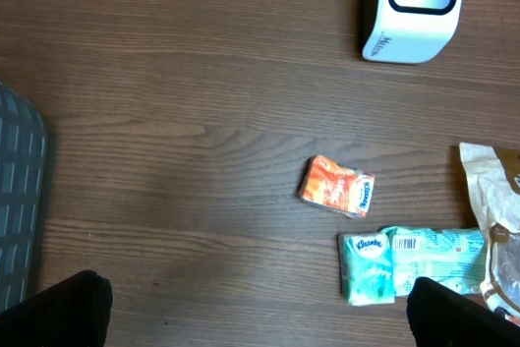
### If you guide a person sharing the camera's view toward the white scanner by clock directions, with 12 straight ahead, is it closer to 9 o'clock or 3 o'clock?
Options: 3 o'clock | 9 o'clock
3 o'clock

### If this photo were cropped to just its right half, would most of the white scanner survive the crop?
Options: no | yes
yes

